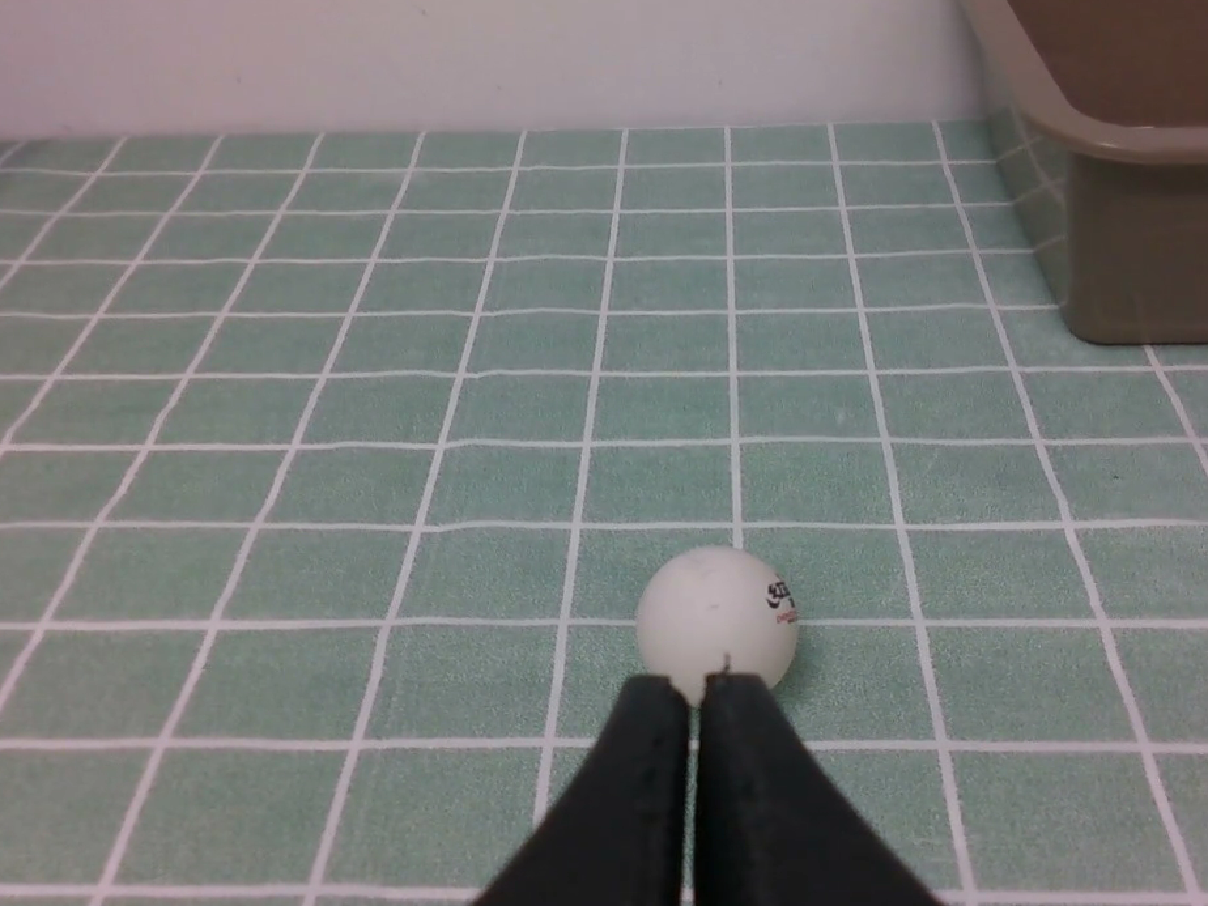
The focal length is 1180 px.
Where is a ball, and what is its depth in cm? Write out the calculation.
Location: (717, 604)
Edges: (638, 641), (795, 601)
Size in pixels = sqrt((795 - 638)**2 + (641 - 601)**2) = 162 px
Actual size ~ 3.8 cm
Depth = focal length * actual size / size in pixels = 1180 * 3.8 / 162 = 27.7 cm
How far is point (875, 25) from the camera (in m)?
0.511
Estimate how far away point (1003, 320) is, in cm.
40.7
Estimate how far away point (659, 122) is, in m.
0.539
